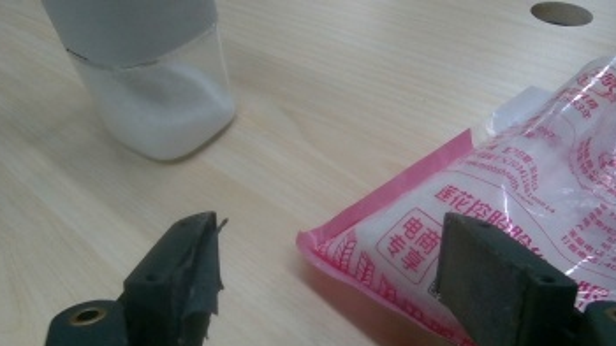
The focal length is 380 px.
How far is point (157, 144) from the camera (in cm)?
22.5
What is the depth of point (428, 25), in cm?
33.6
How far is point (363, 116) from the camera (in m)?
0.258
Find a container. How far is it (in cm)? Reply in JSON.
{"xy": [141, 44], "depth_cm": 18.0}
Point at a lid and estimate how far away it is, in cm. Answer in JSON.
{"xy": [118, 32], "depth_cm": 17.1}
